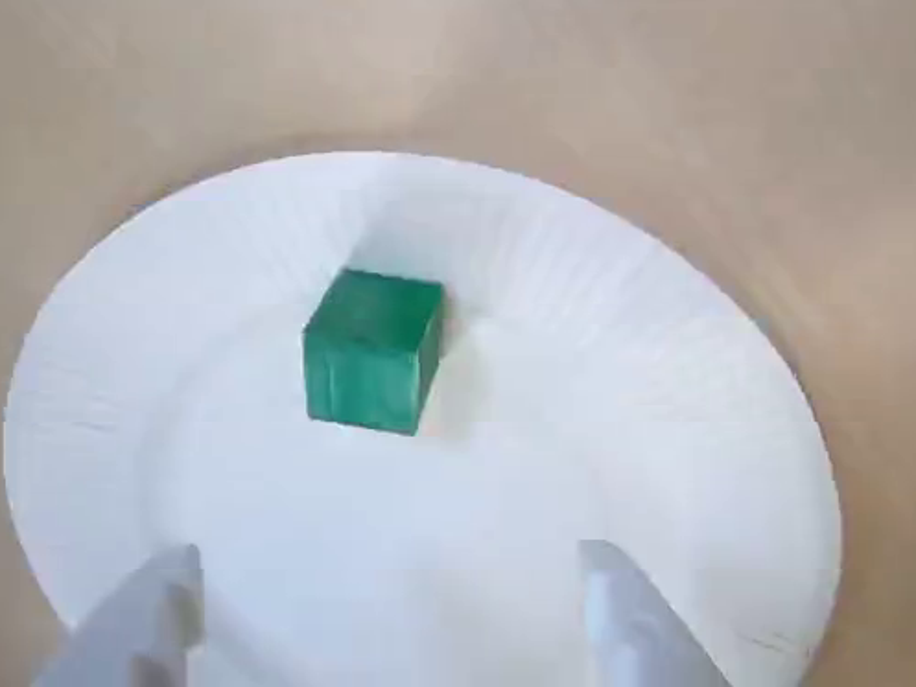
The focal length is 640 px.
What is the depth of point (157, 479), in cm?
16.3
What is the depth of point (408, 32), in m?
0.117
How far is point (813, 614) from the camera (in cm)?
16.0
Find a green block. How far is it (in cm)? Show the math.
Position in the image: (373, 332)
Edge pixels: (357, 424), (382, 275)
Size in pixels = sqrt((382 - 357)^2 + (424 - 275)^2) = 151 px
Actual size ≈ 3.0 cm
Depth = focal length * actual size / size in pixels = 640 * 3.0 / 151 = 12.7 cm
